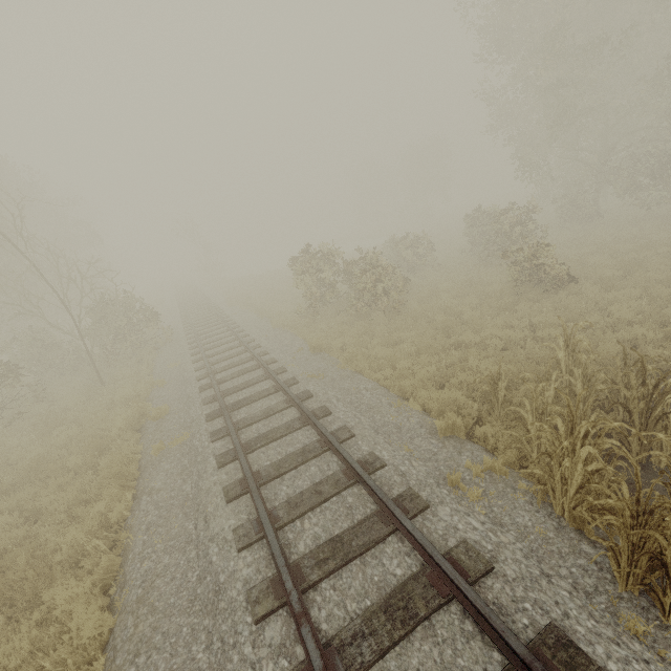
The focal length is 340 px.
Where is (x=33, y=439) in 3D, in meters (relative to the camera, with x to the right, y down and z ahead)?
(-9.47, 3.27, 10.51)

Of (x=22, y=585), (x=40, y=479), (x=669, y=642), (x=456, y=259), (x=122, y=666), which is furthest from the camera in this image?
(x=456, y=259)

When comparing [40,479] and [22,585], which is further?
[40,479]

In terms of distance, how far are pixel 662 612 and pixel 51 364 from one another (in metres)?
22.3

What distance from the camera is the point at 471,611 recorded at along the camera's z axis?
10.8 feet

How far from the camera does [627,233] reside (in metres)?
16.3

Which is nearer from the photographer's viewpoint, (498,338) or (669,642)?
(669,642)

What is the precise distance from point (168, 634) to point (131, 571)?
4.77 ft

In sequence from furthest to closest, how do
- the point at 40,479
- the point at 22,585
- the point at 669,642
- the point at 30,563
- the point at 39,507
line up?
1. the point at 40,479
2. the point at 39,507
3. the point at 30,563
4. the point at 22,585
5. the point at 669,642

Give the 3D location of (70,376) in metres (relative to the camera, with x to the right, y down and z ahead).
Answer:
(-12.16, 1.90, 15.41)

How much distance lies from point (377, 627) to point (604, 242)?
60.9ft

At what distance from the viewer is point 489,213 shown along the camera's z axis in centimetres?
1888

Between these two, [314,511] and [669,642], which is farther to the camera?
[314,511]

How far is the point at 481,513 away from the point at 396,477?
4.12ft

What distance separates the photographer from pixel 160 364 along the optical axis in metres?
14.3

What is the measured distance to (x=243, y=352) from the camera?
491 inches

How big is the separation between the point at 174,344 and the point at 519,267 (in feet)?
51.6

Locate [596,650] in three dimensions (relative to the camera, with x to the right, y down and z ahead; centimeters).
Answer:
(225, 272, 289)

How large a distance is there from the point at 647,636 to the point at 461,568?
1569 millimetres

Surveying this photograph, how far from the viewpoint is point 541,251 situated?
1190cm

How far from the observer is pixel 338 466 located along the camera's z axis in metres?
5.75

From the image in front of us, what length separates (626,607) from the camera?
10.6 feet

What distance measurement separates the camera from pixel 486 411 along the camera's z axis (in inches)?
282
